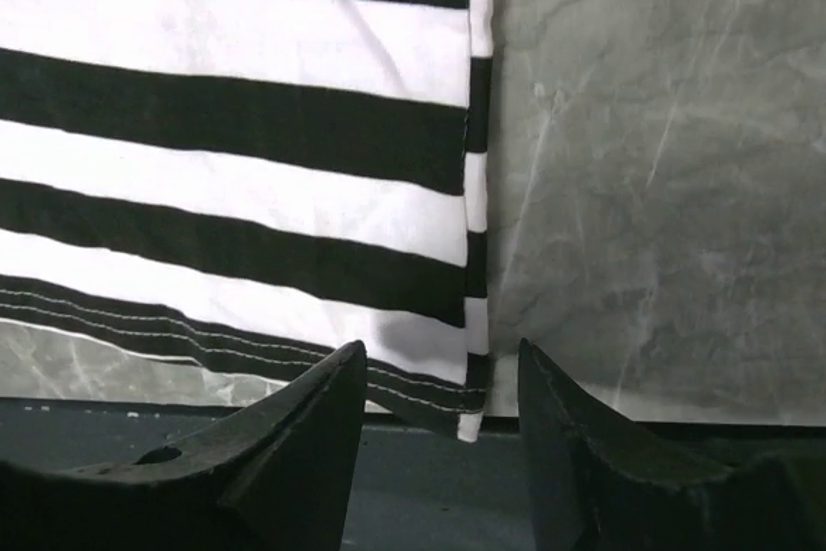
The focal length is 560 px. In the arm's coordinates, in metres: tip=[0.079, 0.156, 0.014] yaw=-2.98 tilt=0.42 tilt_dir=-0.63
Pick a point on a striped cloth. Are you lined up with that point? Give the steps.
Striped cloth: at (243, 136)
Going straight down, the gripper lands at: (448, 343)
Offset right in the image: about -0.053 m
Offset up in the image: about 0.053 m
Image right, in the arm's axes = (cos(yaw), sin(yaw)) = (cos(-2.98), sin(-2.98)) = (-0.987, -0.161)
Image up, in the arm's axes = (-sin(yaw), cos(yaw)) = (0.161, -0.987)
Move = offset right * image right + offset up * image up = -0.053 * (-0.987, -0.161) + 0.053 * (0.161, -0.987) = (0.061, -0.044) m
Target = tip + move = (0.079, 0.156) + (0.061, -0.044) = (0.140, 0.112) m
Length of the move = sqrt(0.061^2 + (-0.044)^2) = 0.075 m
Lined up (within 0.02 m)? 0.075 >= 0.02, so no
